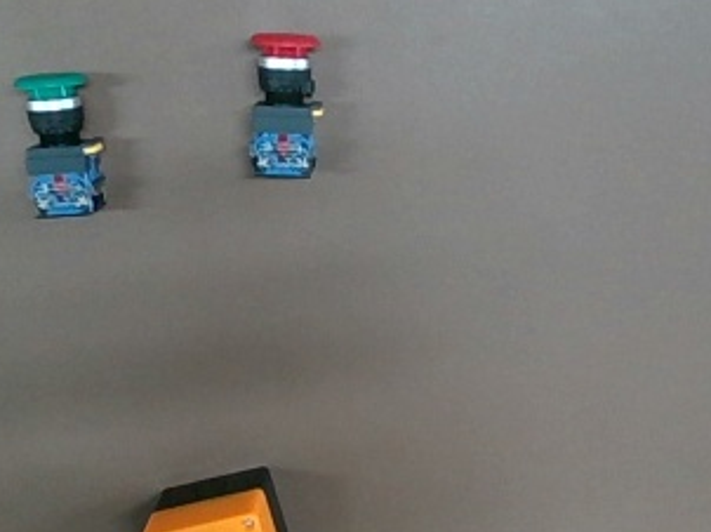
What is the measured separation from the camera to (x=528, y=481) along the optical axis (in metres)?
0.585

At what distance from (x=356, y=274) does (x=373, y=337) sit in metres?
0.042

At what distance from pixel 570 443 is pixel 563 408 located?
0.025m

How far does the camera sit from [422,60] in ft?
1.725

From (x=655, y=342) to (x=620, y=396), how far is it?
4.1 centimetres

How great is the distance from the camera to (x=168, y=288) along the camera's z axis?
56.1 centimetres

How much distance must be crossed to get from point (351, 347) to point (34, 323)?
0.637ft

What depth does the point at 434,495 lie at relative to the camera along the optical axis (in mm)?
589

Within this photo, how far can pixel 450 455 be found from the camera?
58.2cm

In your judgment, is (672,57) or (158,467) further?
(158,467)

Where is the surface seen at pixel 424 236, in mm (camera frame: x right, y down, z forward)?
(42, -17, 550)

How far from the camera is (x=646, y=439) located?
0.576 m

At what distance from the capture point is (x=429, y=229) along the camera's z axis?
0.549 m

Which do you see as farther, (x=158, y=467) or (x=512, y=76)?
(x=158, y=467)

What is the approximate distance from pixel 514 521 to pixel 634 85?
0.946ft

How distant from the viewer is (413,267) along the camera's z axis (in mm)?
554

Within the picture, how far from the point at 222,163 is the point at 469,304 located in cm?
17.1

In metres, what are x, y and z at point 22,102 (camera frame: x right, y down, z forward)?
(-0.190, -0.093, 0.538)

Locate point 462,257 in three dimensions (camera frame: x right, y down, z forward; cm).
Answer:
(6.6, -0.5, 55.2)

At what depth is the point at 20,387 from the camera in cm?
57.8

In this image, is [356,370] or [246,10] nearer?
[246,10]
